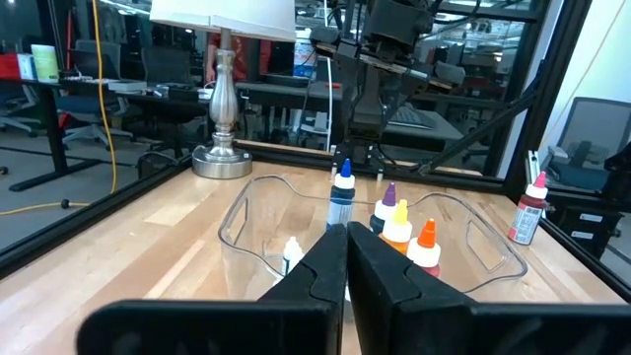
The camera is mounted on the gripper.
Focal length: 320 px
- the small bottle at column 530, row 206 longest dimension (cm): 12.1
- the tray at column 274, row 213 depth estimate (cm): 52.6
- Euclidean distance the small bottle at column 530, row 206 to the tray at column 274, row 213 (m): 0.408
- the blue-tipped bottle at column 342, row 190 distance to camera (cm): 44.6
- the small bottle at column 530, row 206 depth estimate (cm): 49.9
